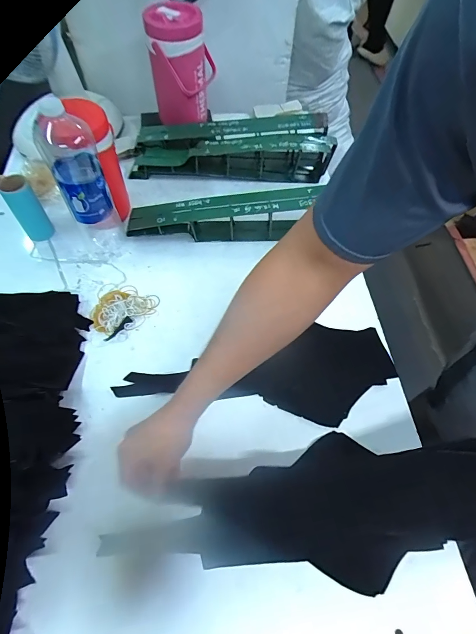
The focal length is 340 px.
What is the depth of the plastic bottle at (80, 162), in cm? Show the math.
Opposite edges: (43, 99), (110, 228)
Real size ≈ 27.0 cm
Size in the image = √((110 - 43)² + (228 - 99)²) = 145 px
Distance from the camera = focal length × real size / size in the image = 340 × 27.0 / 145 = 63.3 cm
